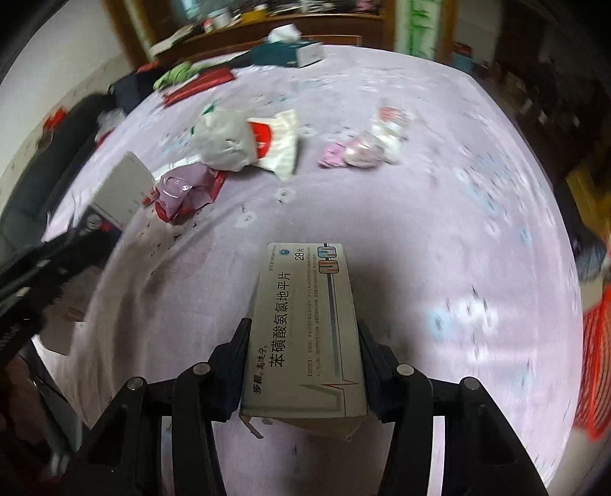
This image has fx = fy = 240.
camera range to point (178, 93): 353mm
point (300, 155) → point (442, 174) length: 149mm
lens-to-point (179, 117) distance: 318mm
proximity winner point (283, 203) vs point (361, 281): point (361, 281)
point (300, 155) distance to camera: 224mm
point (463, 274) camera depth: 152mm
